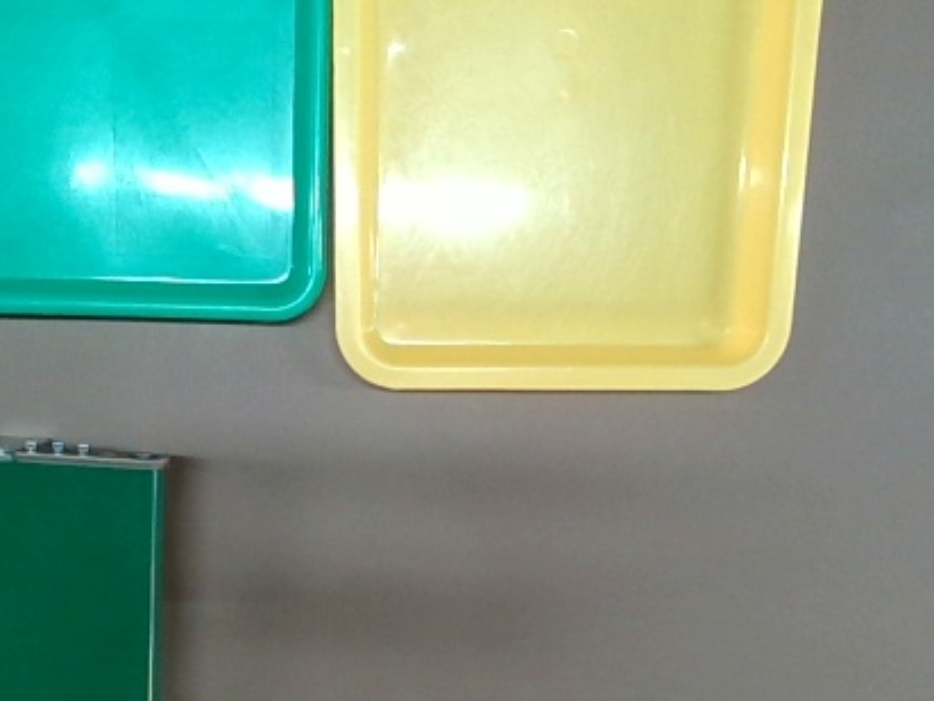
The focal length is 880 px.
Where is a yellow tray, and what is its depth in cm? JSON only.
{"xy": [574, 105], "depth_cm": 50.7}
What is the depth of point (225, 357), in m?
0.54
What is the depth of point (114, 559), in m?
0.49
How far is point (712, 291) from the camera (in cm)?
52.8
